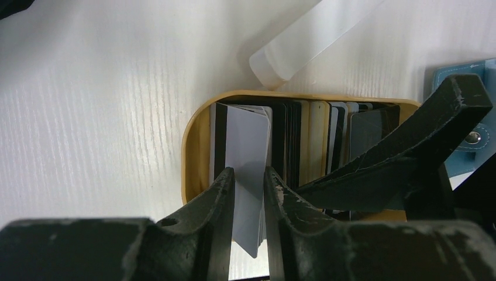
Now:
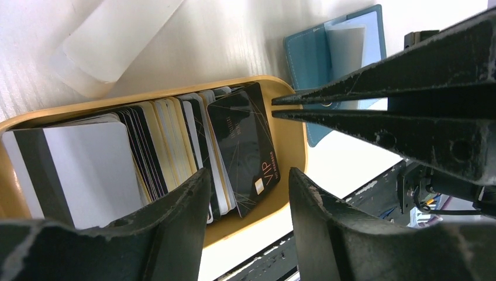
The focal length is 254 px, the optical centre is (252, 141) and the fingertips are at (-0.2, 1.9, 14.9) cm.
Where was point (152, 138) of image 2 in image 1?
[301, 130]
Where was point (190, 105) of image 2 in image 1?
[337, 111]
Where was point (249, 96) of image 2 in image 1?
[387, 116]
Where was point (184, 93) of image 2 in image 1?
[335, 100]
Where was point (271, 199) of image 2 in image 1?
[382, 215]
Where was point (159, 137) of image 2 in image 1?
[306, 131]
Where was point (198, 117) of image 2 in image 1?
[340, 123]
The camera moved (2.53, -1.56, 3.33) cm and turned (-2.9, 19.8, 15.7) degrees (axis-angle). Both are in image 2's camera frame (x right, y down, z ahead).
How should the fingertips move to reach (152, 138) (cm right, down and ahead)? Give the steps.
Match in image 1: (301, 130)
Lens distortion: small
Corrected for the turn = (301, 130) rotated by (2.9, -19.8, -15.7) degrees = (207, 116)
Shift in x = 207 - 152 = 55 px
Pixels from centre = 207 - 252 = -45 px
Depth = (focal length × move right - pixels from centre × move ahead) / shift = (254 × 2.53 - (-45) × 3.33) / 55 = (642.62 - (-149.85)) / 55 = 792.47 / 55 = 14.4 cm
Right of the camera = (x - centre x) × depth / focal length = (152 - 252) × 14.4 / 254 = -5.7 cm
Down from the camera = (y - centre y) × depth / focal length = (138 - 141) × 14.4 / 254 = -0.2 cm
From the fingertips = (right, down, depth) - fingertips = (-5.7, -0.2, 14.4) - (-0.2, 1.9, 14.9) = (-5.5, -2.1, -0.5) cm
Is that point where the fingertips would close? no
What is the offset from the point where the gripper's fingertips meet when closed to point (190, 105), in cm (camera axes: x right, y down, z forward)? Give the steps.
Match in image 1: (337, 111)
Lens distortion: small
Corrected for the turn = (337, 111) rotated by (2.9, -19.8, -15.7) degrees = (235, 90)
Shift in x = 235 - 190 = 45 px
Pixels from centre = 235 - 252 = -17 px
Depth = (focal length × move right - pixels from centre × move ahead) / shift = (254 × 2.53 - (-17) × 3.33) / 45 = (642.62 - (-56.61)) / 45 = 699.23 / 45 = 15.5 cm
Right of the camera = (x - centre x) × depth / focal length = (190 - 252) × 15.5 / 254 = -3.8 cm
Down from the camera = (y - centre y) × depth / focal length = (105 - 141) × 15.5 / 254 = -2.2 cm
From the fingertips = (right, down, depth) - fingertips = (-3.8, -2.2, 15.5) - (-0.2, 1.9, 14.9) = (-3.6, -4.1, 0.6) cm
Is that point where the fingertips would close? no
